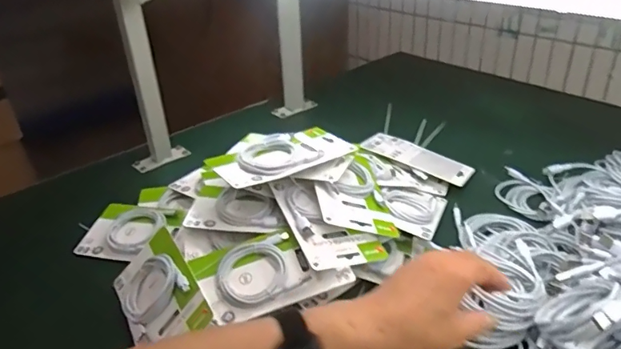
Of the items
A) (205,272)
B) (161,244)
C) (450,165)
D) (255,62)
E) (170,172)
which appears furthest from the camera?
(255,62)

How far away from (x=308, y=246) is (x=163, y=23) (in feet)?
1.569

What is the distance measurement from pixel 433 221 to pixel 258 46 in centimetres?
55.6

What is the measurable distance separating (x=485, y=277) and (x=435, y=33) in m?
1.752

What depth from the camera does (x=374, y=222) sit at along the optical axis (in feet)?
1.985

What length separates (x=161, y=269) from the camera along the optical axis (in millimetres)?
588

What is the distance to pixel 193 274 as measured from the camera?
1.885 ft

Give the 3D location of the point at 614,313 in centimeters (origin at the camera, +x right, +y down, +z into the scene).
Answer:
(25.4, 11.6, 40.8)

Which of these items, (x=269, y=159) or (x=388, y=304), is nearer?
(x=388, y=304)

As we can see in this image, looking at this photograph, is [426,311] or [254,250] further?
[254,250]

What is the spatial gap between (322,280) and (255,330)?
20.9cm

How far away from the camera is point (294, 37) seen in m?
1.007

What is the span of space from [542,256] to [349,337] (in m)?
0.322

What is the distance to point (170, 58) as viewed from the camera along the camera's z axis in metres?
0.882

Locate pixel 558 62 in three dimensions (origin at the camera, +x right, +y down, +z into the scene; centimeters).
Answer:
(83.7, -37.9, 164.6)

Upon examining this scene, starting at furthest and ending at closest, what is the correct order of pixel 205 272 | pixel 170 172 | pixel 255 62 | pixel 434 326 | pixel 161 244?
1. pixel 255 62
2. pixel 170 172
3. pixel 161 244
4. pixel 205 272
5. pixel 434 326

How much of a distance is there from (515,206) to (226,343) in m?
0.550

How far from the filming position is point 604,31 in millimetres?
1523

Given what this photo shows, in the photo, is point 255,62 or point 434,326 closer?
point 434,326

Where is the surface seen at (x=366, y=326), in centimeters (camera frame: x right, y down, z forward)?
(4.2, 11.3, 36.5)

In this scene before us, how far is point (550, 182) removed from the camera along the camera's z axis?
0.757 m

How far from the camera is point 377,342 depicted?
0.363 metres

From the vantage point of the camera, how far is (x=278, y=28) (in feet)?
3.242
